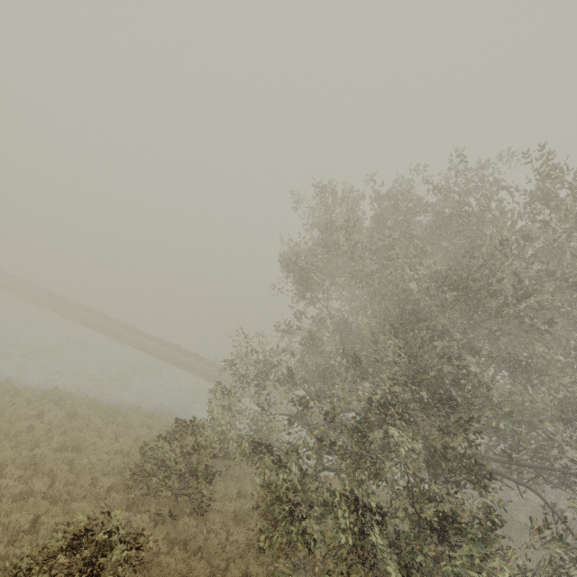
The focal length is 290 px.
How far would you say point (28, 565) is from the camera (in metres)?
5.06

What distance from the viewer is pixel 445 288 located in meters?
7.62

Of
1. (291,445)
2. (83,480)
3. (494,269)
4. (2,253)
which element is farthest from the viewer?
(2,253)

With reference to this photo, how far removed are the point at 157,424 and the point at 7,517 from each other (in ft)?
26.7

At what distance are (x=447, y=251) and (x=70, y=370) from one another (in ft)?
72.4

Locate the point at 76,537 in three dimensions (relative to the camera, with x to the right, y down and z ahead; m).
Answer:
(-4.09, 4.80, 5.55)

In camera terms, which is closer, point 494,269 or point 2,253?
point 494,269

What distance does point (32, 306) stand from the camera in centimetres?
2873

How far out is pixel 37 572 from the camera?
512cm

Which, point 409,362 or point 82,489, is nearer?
point 409,362

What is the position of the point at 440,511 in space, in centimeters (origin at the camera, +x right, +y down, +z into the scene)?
(377, 554, 717)

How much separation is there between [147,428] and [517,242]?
1773 centimetres

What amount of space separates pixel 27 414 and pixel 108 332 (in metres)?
19.5

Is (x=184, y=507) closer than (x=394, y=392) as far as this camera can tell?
No

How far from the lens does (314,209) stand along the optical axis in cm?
1037

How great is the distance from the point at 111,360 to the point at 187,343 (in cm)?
2013

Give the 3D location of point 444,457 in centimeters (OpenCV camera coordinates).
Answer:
(421, 458, 781)

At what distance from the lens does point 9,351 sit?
17.7 meters

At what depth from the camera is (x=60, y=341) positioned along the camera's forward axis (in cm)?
2291

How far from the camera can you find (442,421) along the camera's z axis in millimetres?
7195

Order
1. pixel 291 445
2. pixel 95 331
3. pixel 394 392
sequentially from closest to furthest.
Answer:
pixel 394 392 < pixel 291 445 < pixel 95 331

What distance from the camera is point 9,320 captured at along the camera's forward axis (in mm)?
22734
